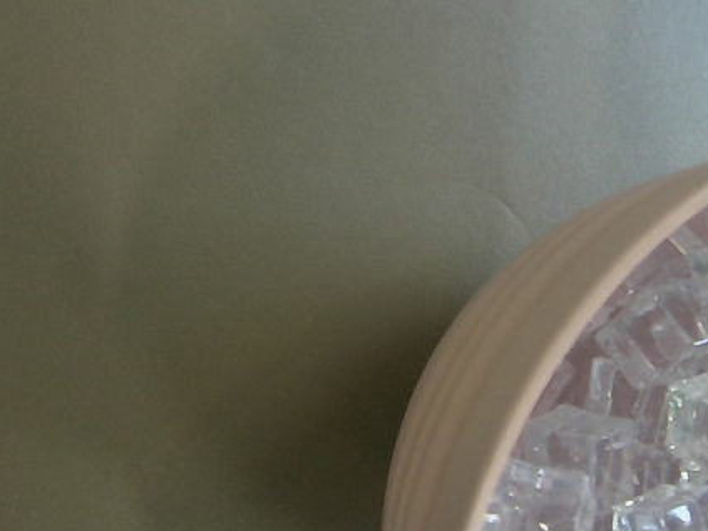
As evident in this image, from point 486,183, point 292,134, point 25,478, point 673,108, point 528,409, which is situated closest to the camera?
point 528,409

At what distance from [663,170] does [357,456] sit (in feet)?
0.490

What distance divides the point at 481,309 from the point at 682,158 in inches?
5.82

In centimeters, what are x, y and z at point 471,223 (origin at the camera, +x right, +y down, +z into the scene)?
(3.7, -1.3, 24.2)

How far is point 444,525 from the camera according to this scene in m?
0.138

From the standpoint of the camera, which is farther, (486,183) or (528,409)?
(486,183)

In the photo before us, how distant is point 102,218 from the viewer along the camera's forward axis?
194mm

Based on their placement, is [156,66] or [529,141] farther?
[529,141]

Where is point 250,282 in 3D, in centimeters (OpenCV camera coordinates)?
(-2.8, 0.5, 21.3)

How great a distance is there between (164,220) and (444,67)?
95 millimetres

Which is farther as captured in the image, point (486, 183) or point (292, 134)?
point (486, 183)

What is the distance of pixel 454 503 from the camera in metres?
0.137

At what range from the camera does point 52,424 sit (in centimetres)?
19.4

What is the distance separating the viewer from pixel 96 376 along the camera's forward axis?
19.7 centimetres

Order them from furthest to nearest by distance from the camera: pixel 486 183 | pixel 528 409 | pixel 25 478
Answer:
pixel 486 183
pixel 25 478
pixel 528 409

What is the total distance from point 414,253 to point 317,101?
0.177ft

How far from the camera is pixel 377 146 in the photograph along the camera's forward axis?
0.740 feet

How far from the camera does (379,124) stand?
22.5 centimetres

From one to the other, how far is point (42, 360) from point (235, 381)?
0.049 m

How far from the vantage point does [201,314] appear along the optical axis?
0.208 metres

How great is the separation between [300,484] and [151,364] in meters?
0.057

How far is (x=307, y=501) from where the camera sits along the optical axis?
0.745 ft

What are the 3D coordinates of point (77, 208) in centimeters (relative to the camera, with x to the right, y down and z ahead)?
(-6.7, -1.4, 19.1)
